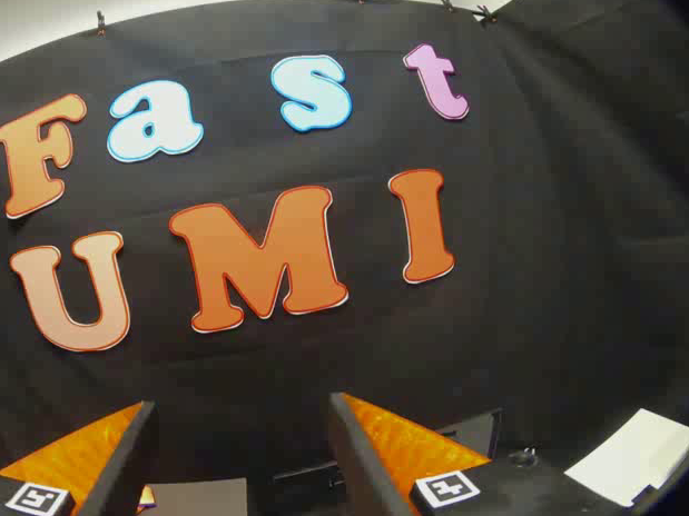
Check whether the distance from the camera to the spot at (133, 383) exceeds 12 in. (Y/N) Y
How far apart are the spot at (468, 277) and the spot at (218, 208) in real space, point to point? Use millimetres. 697
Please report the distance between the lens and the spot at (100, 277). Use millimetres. 662
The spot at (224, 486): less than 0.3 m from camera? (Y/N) N
